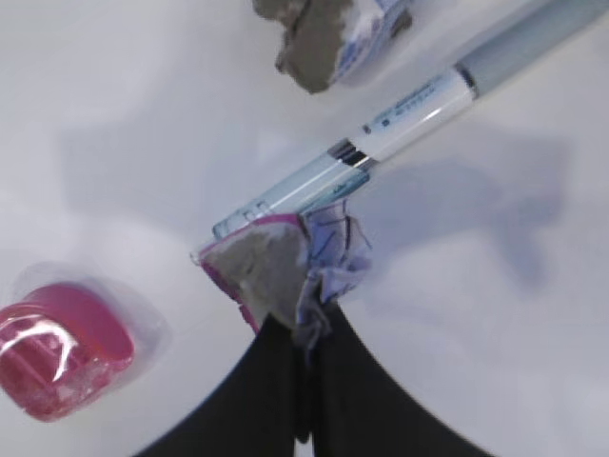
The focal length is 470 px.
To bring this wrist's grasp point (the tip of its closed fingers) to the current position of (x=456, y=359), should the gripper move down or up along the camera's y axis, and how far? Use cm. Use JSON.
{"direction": "down", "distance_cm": 2.4}

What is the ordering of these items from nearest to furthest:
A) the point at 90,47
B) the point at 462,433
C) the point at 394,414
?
the point at 394,414, the point at 90,47, the point at 462,433

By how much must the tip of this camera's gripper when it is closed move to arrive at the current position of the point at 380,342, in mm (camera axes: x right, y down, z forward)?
(26, 18, 34)

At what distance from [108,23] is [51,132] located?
0.125ft

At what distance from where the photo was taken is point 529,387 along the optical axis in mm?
156

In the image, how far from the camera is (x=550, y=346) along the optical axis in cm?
15.2

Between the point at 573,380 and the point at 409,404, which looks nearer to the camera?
the point at 409,404

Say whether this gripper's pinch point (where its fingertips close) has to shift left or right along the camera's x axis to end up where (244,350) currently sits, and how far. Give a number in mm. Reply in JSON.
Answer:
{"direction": "left", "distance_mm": 20}

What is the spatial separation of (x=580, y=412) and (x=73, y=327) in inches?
6.52

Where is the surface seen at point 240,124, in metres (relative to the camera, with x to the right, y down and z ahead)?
(-0.020, -0.026, 0.142)

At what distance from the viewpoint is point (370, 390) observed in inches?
2.99

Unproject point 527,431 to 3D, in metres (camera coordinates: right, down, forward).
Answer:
(0.075, 0.075, 0.159)

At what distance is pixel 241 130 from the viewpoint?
14.2 centimetres

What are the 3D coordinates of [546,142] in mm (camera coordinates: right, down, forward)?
(70, -20, 137)

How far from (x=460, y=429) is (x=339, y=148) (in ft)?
0.348

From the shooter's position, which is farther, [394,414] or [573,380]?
[573,380]

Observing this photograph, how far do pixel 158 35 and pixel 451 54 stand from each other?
0.085 metres

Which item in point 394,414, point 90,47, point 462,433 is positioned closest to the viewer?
point 394,414

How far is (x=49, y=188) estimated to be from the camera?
0.495 feet

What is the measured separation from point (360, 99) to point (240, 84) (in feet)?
0.118

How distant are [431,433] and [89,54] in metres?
0.135

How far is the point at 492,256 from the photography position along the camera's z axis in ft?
0.480

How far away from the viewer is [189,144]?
0.144 m

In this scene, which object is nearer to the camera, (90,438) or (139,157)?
(139,157)

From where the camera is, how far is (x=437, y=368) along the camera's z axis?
0.513 feet

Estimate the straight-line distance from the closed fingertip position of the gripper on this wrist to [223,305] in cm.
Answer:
4.4

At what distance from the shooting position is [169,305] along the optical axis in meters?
0.157
